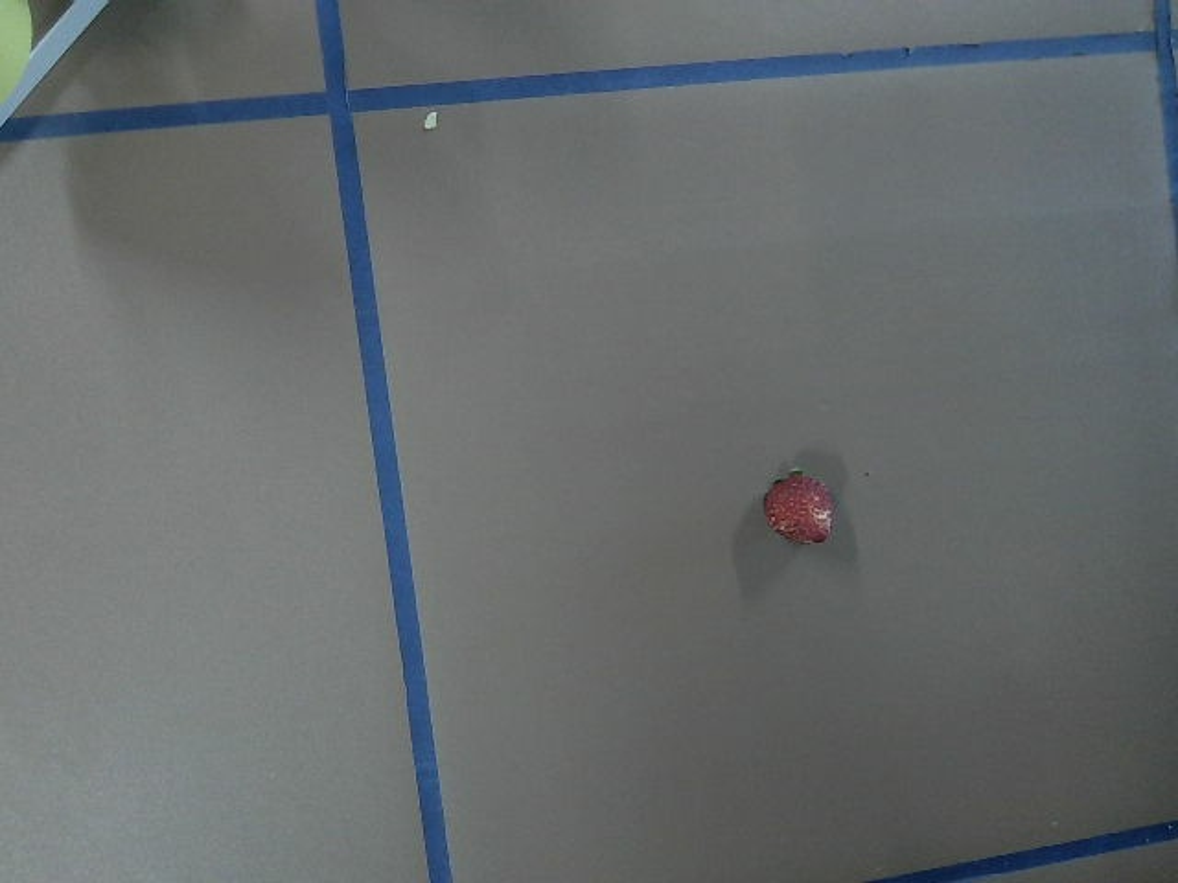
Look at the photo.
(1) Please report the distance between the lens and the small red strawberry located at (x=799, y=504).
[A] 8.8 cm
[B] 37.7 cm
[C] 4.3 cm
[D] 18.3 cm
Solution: B
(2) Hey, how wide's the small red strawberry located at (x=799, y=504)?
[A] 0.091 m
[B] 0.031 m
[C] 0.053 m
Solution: B
